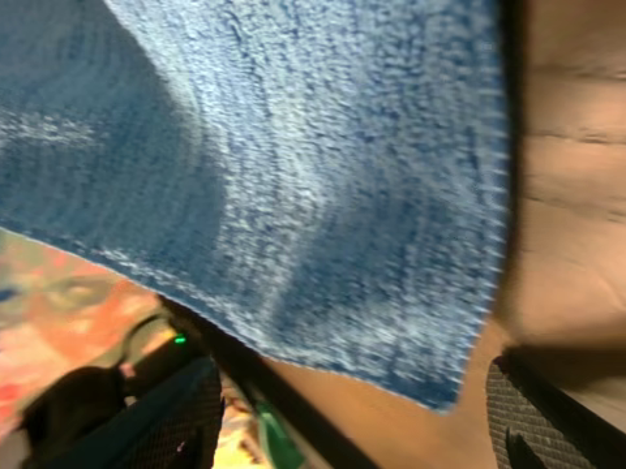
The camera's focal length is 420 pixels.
jaw tip to the blue cloth near x=247, y=147 distance (centimeters):
7.2
